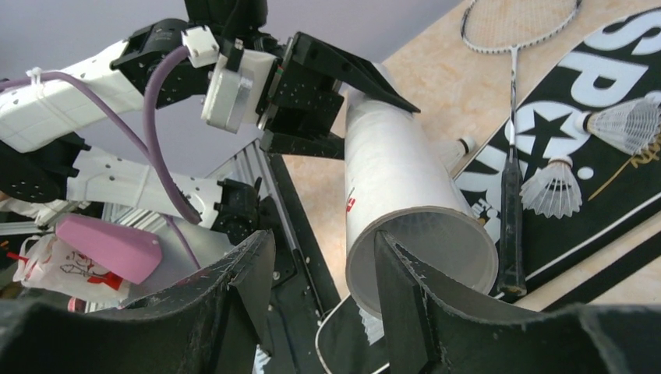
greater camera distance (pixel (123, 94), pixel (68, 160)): pixel (68, 160)
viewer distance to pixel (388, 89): 31 centimetres
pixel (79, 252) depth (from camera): 70 centimetres
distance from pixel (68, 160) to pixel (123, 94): 18 centimetres
